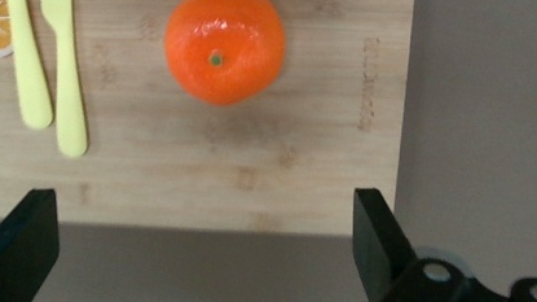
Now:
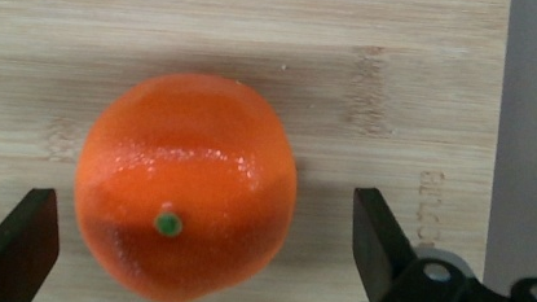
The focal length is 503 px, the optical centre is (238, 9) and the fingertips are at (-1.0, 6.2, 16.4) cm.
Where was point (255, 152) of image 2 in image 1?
[259, 23]
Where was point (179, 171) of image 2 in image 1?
[219, 34]
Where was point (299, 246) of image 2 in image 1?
[293, 84]
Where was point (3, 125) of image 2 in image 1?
[114, 20]
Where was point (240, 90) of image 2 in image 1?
out of view
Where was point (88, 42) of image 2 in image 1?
out of view
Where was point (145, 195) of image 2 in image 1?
[203, 46]
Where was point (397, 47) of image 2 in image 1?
out of view
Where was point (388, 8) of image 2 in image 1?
out of view
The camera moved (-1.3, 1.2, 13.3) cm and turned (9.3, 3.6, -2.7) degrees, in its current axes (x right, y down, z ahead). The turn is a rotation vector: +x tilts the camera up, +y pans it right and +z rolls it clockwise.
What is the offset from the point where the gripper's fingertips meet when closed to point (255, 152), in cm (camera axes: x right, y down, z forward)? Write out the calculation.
Same point in image 1: (259, 23)
Lens distortion: small
With the camera's turn undone = (259, 23) rotated by (-9.3, -3.6, 2.7) degrees = (225, 106)
Shift in y = 106 − 152 = -46 px
Pixels from centre = 106 − 9 = 97 px
Depth = (focal length × move down − pixels from centre × move ahead) / shift = (503 × 1.2 − 97 × 13.3) / (-46) = (603.6 − 1290.1) / (-46) = -686.5 / (-46) = 14.9 cm
Right of the camera = (x − centre x) × depth / focal length = (255 − 238) × 14.9 / 503 = 0.5 cm
Down from the camera = (y − centre y) × depth / focal length = (152 − 9) × 14.9 / 503 = 4.2 cm
Offset = (right, down, depth) − fingertips = (0.5, 4.2, 14.9) − (-1.0, 6.2, 16.4) = (1.5, -2.0, -1.5) cm
If I closed now, would that point be between the fingertips? no
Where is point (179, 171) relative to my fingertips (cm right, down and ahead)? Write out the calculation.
Same point in image 1: (219, 34)
Lens distortion: small
With the camera's turn undone = (219, 34) rotated by (-9.3, -3.6, 2.7) degrees = (183, 116)
Shift in y = 116 − 171 = -55 px
Pixels from centre = 116 − 9 = 107 px
Depth = (focal length × move down − pixels from centre × move ahead) / shift = (503 × 1.2 − 107 × 13.3) / (-55) = (603.6 − 1423.1) / (-55) = -819.5 / (-55) = 14.9 cm
Right of the camera = (x − centre x) × depth / focal length = (179 − 238) × 14.9 / 503 = -1.7 cm
Down from the camera = (y − centre y) × depth / focal length = (171 − 9) × 14.9 / 503 = 4.8 cm
Offset = (right, down, depth) − fingertips = (-1.7, 4.8, 14.9) − (-1.0, 6.2, 16.4) = (-0.7, -1.4, -1.5) cm
If I closed now, would that point be between the fingertips? maybe
